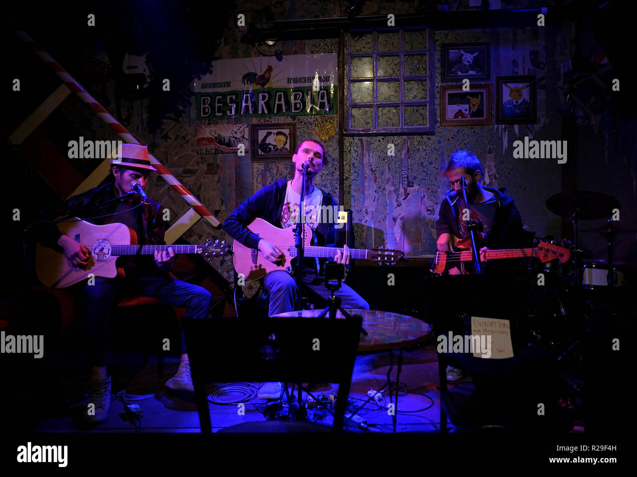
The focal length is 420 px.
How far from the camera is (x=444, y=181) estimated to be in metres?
5.04

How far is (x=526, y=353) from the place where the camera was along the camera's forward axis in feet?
7.26

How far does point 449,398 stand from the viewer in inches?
76.8

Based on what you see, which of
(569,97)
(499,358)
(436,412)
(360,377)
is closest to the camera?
(499,358)

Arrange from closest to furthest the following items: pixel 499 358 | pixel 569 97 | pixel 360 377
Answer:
pixel 499 358, pixel 360 377, pixel 569 97

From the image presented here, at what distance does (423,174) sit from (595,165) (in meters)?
1.92

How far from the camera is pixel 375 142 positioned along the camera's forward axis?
5.10m

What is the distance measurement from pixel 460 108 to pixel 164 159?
3.74 metres

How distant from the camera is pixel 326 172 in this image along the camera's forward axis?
5.16 m

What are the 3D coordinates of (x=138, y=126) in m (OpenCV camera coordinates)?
(-2.33, -1.44, 5.36)

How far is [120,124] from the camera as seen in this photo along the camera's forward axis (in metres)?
5.31

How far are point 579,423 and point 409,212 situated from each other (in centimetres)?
295

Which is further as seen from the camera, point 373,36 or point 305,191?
point 373,36

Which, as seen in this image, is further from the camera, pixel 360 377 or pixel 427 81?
pixel 427 81

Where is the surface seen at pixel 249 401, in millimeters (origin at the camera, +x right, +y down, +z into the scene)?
(-502, 1187, 3021)

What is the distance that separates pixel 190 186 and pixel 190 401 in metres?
3.03

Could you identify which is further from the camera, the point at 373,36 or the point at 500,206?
the point at 373,36

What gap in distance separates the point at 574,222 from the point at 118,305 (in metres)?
4.10

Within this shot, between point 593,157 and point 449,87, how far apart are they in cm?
183

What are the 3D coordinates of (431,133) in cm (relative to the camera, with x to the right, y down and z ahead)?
(137, -127, 501)

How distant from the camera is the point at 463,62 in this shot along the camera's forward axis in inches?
196

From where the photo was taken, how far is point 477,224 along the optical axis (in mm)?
3647
